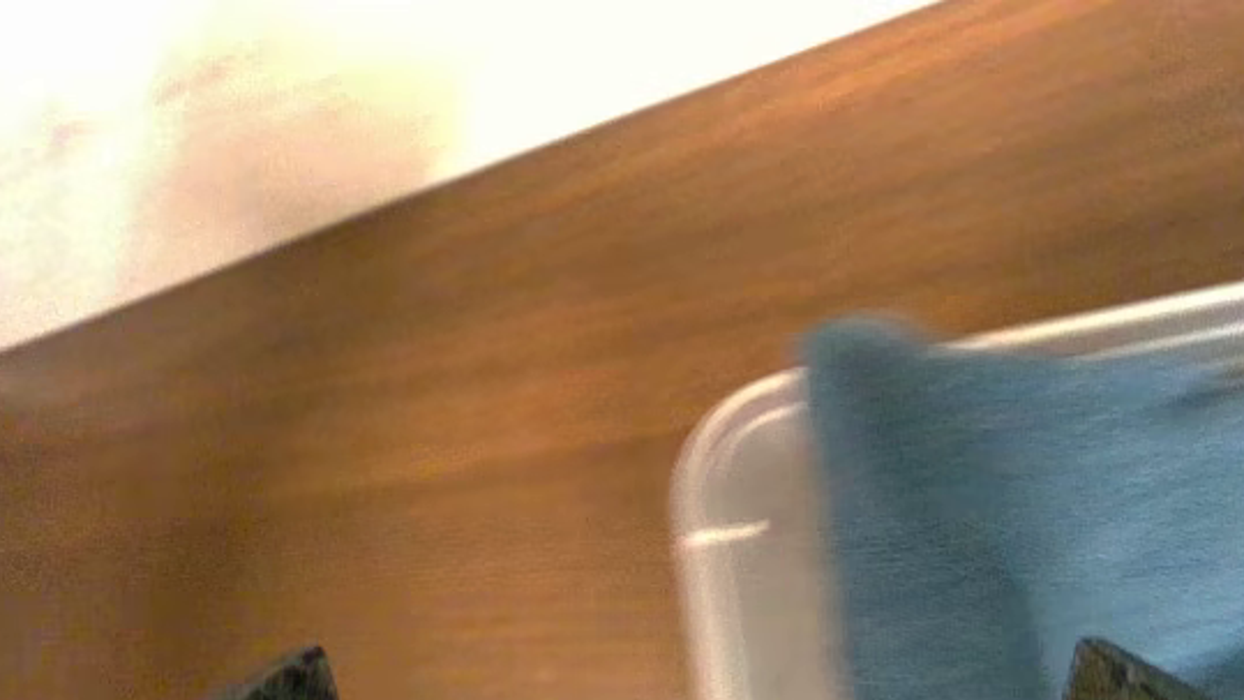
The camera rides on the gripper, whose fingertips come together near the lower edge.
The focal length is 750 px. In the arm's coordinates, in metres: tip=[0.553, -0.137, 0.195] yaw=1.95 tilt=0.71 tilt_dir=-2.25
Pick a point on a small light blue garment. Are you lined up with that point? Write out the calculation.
Small light blue garment: at (1145, 504)
Where the gripper would land if it went straight down: (917, 580)
Offset right in the picture ≈ 0.073 m
Offset up in the picture ≈ 0.026 m
Picture right, in the arm's axes = (cos(yaw), sin(yaw)) = (cos(1.95), sin(1.95)) = (-0.370, 0.929)
Picture up, in the arm's axes = (-sin(yaw), cos(yaw)) = (-0.929, -0.370)
Move = offset right * picture right + offset up * picture up = 0.073 * (-0.370, 0.929) + 0.026 * (-0.929, -0.370) = (-0.051, 0.058) m
Target = tip + move = (0.553, -0.137) + (-0.051, 0.058) = (0.502, -0.079) m
Distance to move = sqrt((-0.051)^2 + 0.058^2) = 0.077 m
Lined up (within 0.02 m)? 0.077 >= 0.02, so no
